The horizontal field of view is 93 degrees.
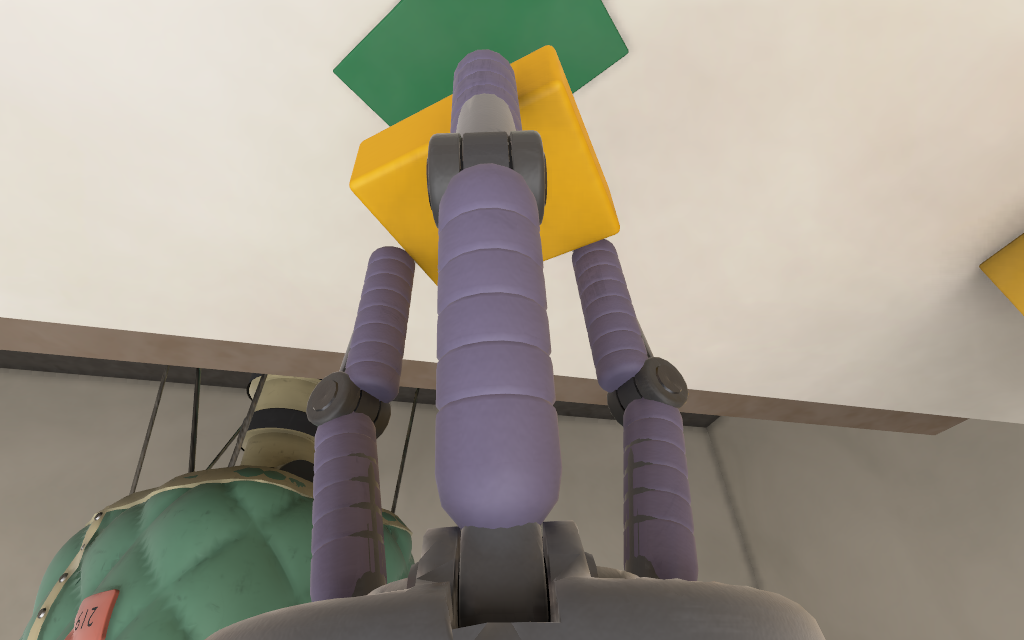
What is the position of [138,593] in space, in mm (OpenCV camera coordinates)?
(-339, 248, 440)

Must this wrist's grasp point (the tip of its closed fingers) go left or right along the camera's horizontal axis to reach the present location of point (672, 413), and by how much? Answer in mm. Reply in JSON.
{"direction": "right", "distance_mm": 43}

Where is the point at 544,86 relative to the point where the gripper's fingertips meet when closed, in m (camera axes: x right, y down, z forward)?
(0.013, -0.029, -0.022)

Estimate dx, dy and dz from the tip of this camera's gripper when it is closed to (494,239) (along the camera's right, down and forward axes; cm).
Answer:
(0.3, 1.4, -7.3)

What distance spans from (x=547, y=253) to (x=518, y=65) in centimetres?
5.1

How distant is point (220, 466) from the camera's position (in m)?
1.578

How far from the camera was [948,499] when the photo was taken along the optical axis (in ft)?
4.034

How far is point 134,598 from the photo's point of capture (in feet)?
1.436

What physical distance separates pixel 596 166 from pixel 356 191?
63 mm

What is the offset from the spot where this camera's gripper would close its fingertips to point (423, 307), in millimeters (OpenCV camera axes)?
(-53, 15, 187)

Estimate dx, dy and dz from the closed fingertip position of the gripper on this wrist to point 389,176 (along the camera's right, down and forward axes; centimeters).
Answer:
(-2.6, -1.3, -0.8)

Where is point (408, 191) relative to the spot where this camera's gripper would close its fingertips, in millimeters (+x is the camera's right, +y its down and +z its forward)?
(-22, -10, -4)

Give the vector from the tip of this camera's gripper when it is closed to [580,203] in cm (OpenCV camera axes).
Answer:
(2.4, -0.9, 0.2)

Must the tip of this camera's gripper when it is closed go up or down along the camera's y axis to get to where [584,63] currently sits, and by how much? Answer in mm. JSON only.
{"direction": "up", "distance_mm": 83}

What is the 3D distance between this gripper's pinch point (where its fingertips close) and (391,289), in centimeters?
3.2

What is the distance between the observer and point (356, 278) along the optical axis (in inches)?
11.57

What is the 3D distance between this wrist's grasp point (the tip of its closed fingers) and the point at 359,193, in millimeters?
36

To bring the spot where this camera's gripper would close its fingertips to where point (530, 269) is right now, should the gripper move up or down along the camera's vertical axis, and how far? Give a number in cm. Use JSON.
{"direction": "down", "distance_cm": 1.7}

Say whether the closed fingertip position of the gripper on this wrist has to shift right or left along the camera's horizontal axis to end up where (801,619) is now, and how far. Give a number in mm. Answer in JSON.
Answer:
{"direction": "right", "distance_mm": 35}

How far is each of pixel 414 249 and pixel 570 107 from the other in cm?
5.9
